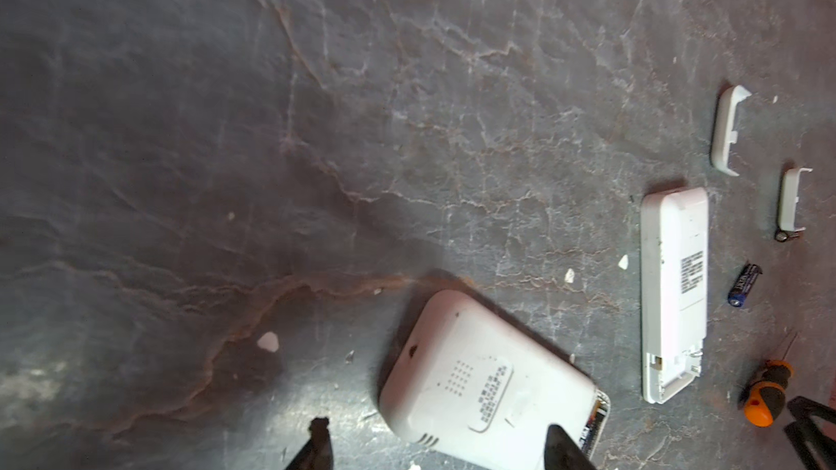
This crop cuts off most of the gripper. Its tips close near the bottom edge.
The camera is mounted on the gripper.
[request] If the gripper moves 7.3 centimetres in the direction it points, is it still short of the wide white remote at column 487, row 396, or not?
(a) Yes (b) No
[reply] b
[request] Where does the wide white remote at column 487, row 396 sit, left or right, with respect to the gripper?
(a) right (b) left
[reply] a
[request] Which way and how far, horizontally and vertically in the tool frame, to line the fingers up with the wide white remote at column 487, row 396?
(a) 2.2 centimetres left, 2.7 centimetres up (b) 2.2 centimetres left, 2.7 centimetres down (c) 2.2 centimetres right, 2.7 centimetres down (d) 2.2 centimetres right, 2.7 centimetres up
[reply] c
